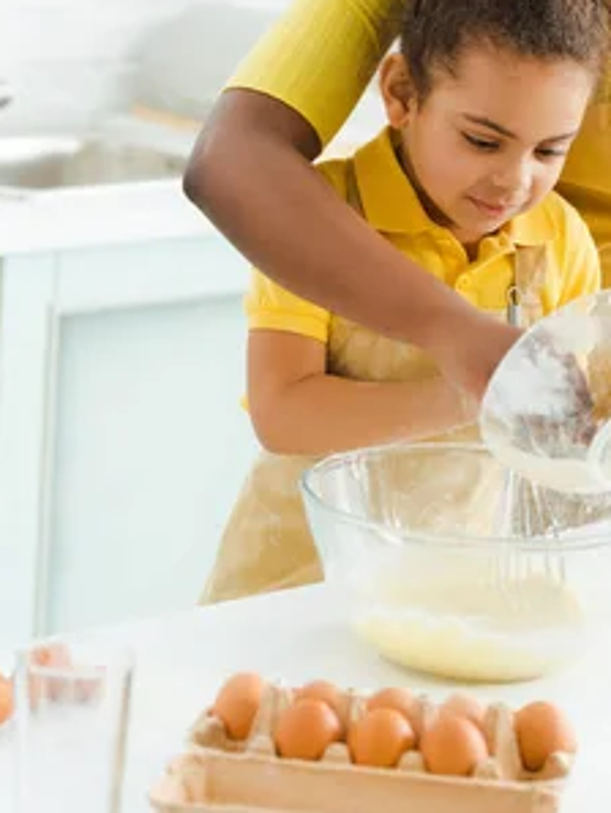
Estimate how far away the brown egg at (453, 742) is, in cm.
120.2
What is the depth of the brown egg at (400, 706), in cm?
125.0
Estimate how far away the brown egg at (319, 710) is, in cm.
125.3
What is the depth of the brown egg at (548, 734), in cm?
124.5
